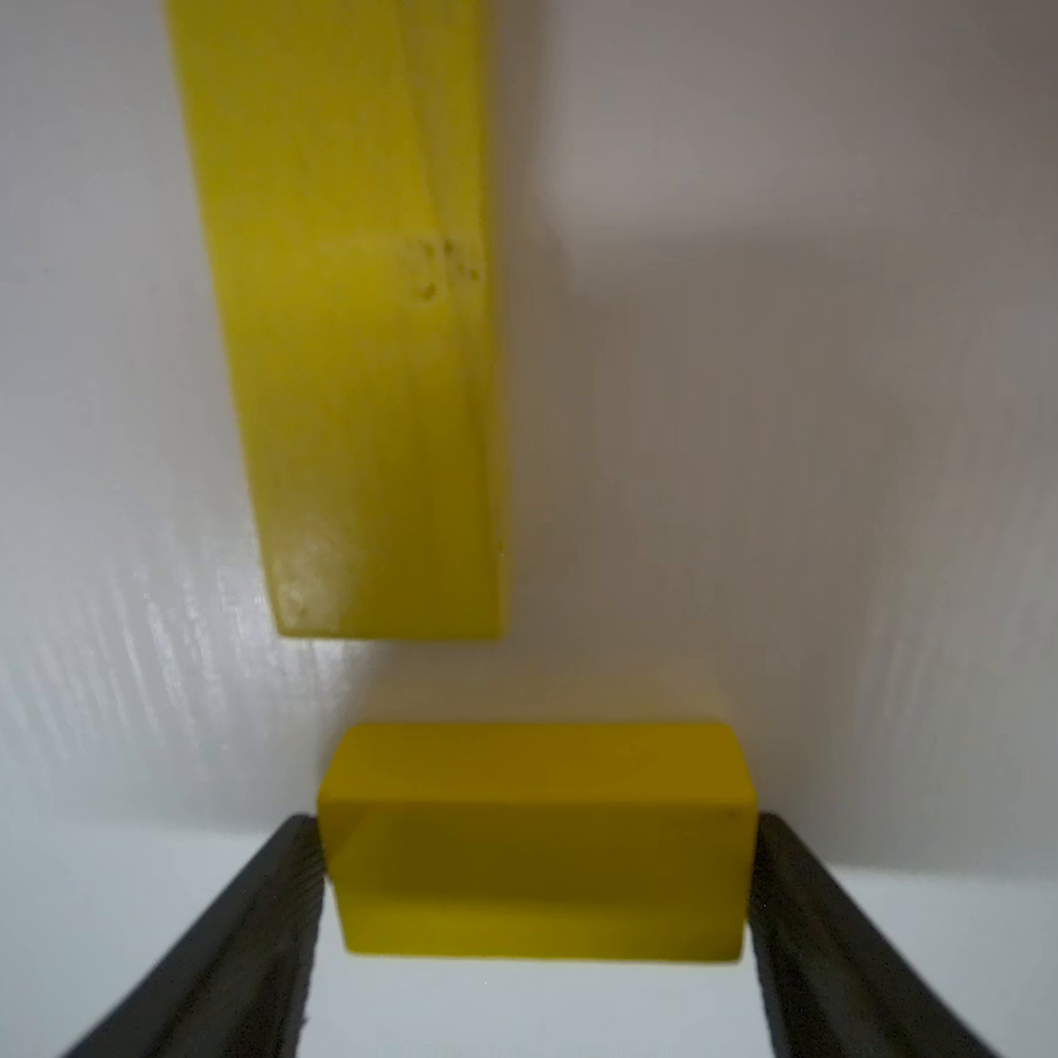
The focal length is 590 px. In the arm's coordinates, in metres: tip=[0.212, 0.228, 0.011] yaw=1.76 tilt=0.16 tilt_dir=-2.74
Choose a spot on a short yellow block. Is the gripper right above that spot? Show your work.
Short yellow block: pixel (536, 880)
Going straight down, the gripper lands at: (522, 862)
Error right in the image: about 0.002 m
Error up in the image: about 0.008 m, after correcting for the viewing angle (in raw pixels, the point is below the landing spot)
Image right, in the arm's axes = (cos(yaw), sin(yaw)) = (cos(1.76), sin(1.76)) = (-0.188, 0.982)
Image up, in the arm's axes = (-sin(yaw), cos(yaw)) = (-0.982, -0.188)
Move = error right * image right + error up * image up = 0.002 * (-0.188, 0.982) + 0.008 * (-0.982, -0.188) = (-0.008, 0.000) m
Target = tip + move = (0.212, 0.228) + (-0.008, 0.000) = (0.204, 0.228) m
Length of the move = sqrt((-0.008)^2 + 0.000^2) = 0.008 m
Lined up (within 0.02 m)? 0.008 < 0.02, so yes
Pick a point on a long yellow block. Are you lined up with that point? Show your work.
Long yellow block: pixel (357, 320)
Going straight down, the gripper lands at: (522, 862)
Error right in the image: about -0.019 m
Error up in the image: about 0.078 m
Image right, in the arm's axes = (cos(yaw), sin(yaw)) = (cos(1.76), sin(1.76)) = (-0.188, 0.982)
Image up, in the arm's axes = (-sin(yaw), cos(yaw)) = (-0.982, -0.188)
Move = error right * image right + error up * image up = -0.019 * (-0.188, 0.982) + 0.078 * (-0.982, -0.188) = (-0.073, -0.033) m
Target = tip + move = (0.212, 0.228) + (-0.073, -0.033) = (0.139, 0.195) m
Length of the move = sqrt((-0.073)^2 + (-0.033)^2) = 0.080 m
Lined up (within 0.02 m)? 0.080 >= 0.02, so no
